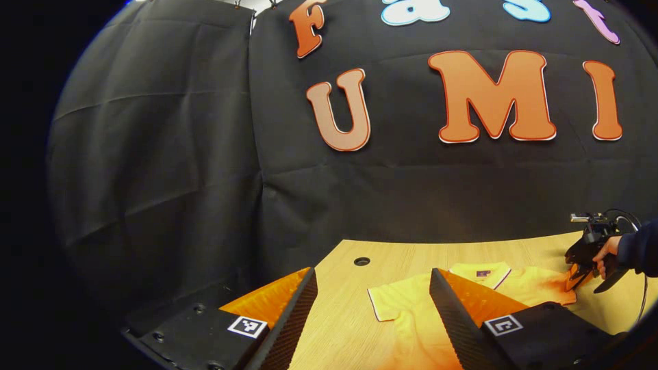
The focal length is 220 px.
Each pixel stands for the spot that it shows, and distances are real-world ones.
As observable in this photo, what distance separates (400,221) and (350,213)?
20.1 cm

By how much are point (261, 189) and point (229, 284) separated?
0.464 m

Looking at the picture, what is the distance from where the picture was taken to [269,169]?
2.907 ft

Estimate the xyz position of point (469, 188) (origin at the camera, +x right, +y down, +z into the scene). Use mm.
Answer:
(417, 15, 559)

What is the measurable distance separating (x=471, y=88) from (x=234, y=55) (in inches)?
39.77

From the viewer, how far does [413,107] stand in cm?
58.8

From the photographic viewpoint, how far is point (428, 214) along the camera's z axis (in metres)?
0.655

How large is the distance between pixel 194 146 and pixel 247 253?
49.7 centimetres

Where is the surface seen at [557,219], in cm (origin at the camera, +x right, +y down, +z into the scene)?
(67.7, 13.3, 38.2)

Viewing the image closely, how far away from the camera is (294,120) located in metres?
0.844

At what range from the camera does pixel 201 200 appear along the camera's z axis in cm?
68.5

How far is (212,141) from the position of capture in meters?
0.743

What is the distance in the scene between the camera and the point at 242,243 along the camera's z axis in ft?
2.579

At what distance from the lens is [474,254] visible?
20.31 inches

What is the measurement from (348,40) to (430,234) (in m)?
0.853

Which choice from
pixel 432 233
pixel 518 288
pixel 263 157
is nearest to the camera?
pixel 518 288

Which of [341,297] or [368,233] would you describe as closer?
[341,297]

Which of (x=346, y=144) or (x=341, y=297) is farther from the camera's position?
(x=346, y=144)

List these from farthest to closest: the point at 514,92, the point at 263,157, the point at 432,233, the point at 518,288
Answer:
the point at 263,157 > the point at 432,233 > the point at 514,92 > the point at 518,288

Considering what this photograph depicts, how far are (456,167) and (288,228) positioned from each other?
0.675 m

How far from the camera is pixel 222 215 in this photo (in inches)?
29.15

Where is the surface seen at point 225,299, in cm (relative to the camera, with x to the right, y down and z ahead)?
(-41.6, 48.3, 65.4)

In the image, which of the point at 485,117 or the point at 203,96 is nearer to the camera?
the point at 485,117
